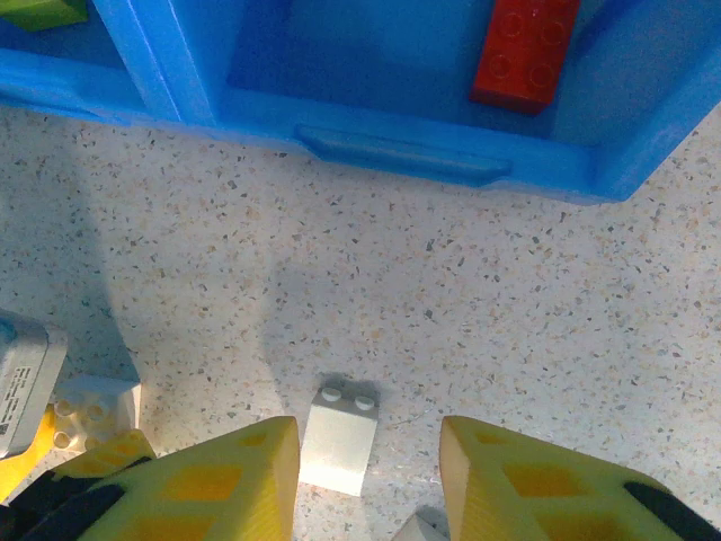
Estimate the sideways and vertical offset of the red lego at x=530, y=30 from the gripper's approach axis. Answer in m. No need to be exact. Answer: To center the red lego at x=530, y=30 on the tool axis, the gripper moves 0.06 metres to the right and 0.08 metres up.
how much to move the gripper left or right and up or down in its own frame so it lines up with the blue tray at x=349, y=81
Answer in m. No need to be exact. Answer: The alignment correction needed for the blue tray at x=349, y=81 in the gripper's frame is 0.01 metres to the left and 0.06 metres up.
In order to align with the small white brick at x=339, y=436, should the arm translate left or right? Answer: My answer: left.
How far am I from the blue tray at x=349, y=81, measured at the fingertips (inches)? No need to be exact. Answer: Roughly 6 inches.
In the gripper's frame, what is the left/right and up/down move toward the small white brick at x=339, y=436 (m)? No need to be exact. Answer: Aligning the claw with the small white brick at x=339, y=436 in the gripper's own frame takes 0.01 metres to the left and 0.08 metres down.
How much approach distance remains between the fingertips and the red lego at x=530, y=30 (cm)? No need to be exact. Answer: Around 13 centimetres forward.
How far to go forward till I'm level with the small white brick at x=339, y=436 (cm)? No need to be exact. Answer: 8 centimetres from the fingertips.
